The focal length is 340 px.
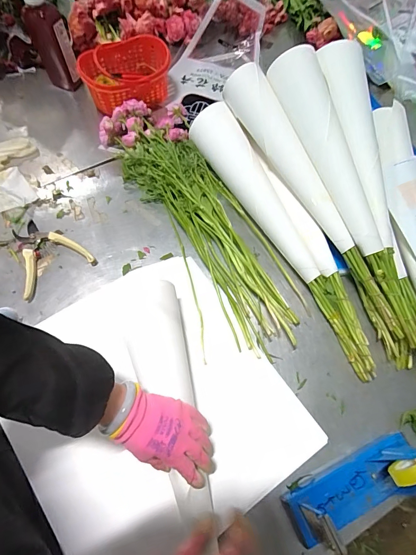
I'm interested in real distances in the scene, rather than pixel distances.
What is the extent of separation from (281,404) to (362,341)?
0.165 m

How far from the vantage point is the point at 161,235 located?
2.138 ft

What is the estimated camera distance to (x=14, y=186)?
69.7cm

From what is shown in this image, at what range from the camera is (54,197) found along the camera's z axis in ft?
2.297

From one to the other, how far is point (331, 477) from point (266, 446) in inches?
3.80

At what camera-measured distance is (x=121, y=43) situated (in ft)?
2.533

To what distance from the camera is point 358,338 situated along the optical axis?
21.31 inches

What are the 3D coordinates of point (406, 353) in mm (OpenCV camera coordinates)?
(331, 127, 561)

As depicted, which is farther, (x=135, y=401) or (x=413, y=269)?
(x=413, y=269)

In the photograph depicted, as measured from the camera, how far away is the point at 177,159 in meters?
0.683

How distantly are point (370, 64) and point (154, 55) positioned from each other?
1.756 feet

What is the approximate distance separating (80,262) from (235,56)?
672 millimetres

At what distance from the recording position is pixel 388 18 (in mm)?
965

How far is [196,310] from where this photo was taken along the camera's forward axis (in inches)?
23.33

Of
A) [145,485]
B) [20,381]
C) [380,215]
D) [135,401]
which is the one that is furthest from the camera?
[380,215]

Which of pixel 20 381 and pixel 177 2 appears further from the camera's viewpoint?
pixel 177 2

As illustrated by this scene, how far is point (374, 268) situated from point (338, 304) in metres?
0.083

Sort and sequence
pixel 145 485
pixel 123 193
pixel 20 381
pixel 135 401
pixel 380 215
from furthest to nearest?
pixel 123 193 → pixel 380 215 → pixel 145 485 → pixel 135 401 → pixel 20 381

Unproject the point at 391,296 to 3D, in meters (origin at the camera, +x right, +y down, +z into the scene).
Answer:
(0.300, 0.032, 0.548)

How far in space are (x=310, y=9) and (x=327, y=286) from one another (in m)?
0.813

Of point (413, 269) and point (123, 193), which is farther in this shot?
point (123, 193)

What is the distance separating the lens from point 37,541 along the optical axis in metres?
0.397

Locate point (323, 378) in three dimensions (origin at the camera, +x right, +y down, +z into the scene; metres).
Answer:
(0.192, 0.167, 0.556)
